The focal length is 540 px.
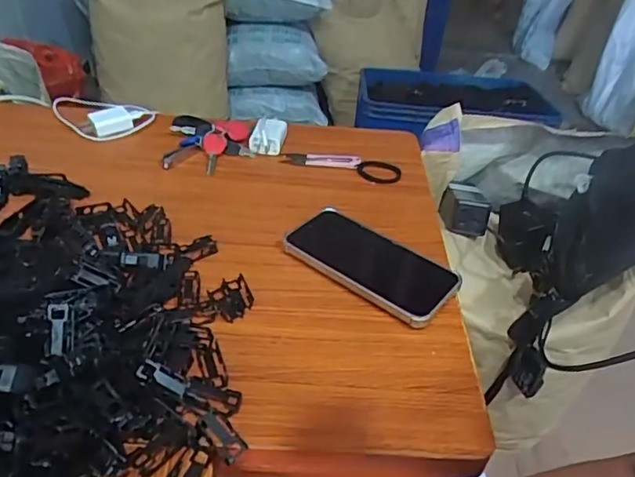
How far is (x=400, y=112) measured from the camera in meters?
1.572

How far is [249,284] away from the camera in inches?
19.97

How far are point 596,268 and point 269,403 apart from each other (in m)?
0.442

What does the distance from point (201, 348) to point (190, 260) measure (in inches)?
4.24

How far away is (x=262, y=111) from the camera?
2.023 meters

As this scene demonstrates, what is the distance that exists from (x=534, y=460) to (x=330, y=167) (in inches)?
27.27

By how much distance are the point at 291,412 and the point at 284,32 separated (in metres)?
1.768

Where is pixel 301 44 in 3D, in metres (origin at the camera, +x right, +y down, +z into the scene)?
(-0.058, -0.697, 1.944)

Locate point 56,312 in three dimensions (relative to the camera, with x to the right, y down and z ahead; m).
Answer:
(-0.197, 0.056, 0.409)

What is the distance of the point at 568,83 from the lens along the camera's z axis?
2.365 metres

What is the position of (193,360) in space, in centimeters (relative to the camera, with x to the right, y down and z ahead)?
(-10.0, 9.8, 43.4)

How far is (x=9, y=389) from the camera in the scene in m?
0.322

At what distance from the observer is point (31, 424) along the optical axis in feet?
1.047

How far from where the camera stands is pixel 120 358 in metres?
0.400

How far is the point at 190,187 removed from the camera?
0.627 metres

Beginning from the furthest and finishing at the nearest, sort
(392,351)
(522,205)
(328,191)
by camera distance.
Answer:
(522,205) → (328,191) → (392,351)

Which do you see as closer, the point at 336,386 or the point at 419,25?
the point at 336,386

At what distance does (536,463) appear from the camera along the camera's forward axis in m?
0.985

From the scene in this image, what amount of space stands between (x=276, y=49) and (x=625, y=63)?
4.153 ft

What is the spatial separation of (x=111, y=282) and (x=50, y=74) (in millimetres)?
1502

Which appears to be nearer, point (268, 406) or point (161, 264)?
point (268, 406)

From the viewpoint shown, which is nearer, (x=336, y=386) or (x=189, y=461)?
(x=189, y=461)

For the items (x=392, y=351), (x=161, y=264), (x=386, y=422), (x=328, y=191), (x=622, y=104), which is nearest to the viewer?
(x=386, y=422)
